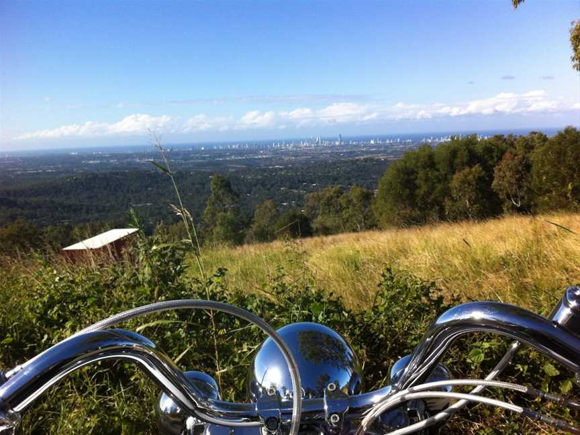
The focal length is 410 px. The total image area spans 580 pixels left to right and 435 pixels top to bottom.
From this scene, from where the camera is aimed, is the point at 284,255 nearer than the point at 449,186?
Yes

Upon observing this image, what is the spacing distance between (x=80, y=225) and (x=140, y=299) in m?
5.90

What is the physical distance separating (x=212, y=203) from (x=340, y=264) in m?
24.6

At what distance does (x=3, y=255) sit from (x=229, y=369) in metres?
4.91

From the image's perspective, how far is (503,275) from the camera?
324 cm

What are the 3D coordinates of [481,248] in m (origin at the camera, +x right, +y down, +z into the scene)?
(1.98, 0.32, 4.21)

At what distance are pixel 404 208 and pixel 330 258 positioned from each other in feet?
93.1

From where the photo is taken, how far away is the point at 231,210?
26312mm

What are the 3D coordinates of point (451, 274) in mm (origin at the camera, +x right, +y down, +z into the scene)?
(1382, 491, 3484)

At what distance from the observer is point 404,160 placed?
33062 millimetres

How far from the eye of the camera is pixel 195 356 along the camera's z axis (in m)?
2.32

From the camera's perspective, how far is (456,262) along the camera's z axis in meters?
3.71

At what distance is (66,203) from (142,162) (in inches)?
751

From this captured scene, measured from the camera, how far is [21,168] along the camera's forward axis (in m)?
28.2

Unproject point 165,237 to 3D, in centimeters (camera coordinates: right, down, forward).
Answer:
(-96, 16, 314)

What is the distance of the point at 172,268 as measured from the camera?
285 centimetres

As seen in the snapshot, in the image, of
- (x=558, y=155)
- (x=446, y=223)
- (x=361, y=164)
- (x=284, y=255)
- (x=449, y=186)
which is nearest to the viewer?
(x=284, y=255)

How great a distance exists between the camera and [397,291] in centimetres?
262

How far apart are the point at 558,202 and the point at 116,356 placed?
2133cm

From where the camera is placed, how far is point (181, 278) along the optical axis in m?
3.05

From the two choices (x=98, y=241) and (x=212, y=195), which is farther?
(x=212, y=195)

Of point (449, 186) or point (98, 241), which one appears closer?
point (98, 241)

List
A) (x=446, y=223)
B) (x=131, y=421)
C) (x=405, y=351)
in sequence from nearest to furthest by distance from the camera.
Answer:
(x=131, y=421)
(x=405, y=351)
(x=446, y=223)
